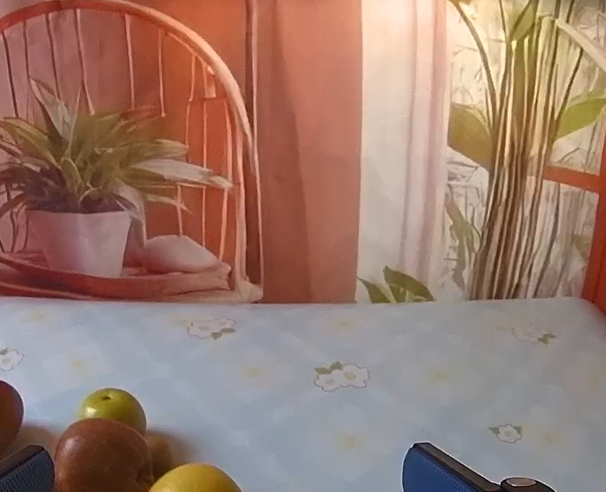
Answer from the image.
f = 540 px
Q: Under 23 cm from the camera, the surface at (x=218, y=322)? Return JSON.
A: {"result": false}
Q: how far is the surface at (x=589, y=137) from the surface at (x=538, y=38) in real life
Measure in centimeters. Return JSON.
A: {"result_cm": 12.2}
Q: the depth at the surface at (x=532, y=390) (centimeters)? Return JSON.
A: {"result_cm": 40.5}
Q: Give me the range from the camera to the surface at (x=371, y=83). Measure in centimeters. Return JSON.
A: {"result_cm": 53.0}
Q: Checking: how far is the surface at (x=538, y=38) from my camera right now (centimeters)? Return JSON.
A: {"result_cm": 49.2}
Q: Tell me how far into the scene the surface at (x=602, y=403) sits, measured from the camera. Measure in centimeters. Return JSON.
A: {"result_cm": 38.6}
